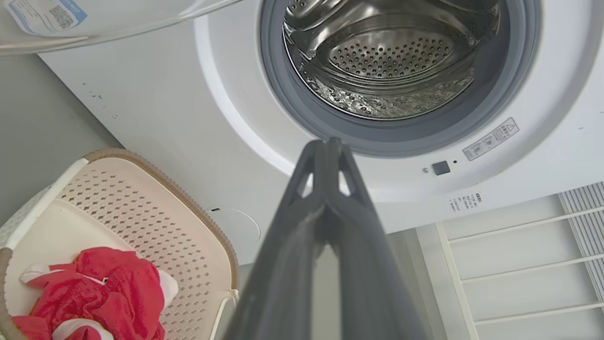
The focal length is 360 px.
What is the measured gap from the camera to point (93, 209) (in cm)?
54.8

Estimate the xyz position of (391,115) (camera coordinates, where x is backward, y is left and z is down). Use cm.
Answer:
(-55.5, -14.0, -8.5)

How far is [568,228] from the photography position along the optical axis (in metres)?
1.595

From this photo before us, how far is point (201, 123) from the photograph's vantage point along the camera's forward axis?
550mm

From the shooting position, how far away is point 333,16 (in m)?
0.791

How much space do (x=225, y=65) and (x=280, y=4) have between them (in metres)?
0.119

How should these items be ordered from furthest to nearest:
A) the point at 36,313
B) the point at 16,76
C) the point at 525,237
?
the point at 525,237 → the point at 16,76 → the point at 36,313

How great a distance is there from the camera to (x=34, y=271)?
47.3 centimetres

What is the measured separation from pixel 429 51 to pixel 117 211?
700 mm

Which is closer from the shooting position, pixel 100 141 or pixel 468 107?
pixel 468 107

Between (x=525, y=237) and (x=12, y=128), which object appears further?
(x=525, y=237)

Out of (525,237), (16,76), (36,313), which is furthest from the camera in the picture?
(525,237)

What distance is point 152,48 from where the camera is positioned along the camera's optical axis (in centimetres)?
48.1

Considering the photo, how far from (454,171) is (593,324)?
157.2 cm

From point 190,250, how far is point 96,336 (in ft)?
0.647

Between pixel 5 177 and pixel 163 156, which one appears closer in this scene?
pixel 5 177

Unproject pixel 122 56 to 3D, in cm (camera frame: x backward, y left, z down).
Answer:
(-49.8, 24.5, -15.5)

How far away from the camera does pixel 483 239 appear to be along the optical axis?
70.71 inches

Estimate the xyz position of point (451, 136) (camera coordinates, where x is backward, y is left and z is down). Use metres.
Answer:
(-0.504, -0.216, -0.047)

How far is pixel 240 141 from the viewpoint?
0.559m

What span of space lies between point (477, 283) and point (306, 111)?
1671 millimetres

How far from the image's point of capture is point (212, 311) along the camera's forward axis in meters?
0.566

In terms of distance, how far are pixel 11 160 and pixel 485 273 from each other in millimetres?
1894
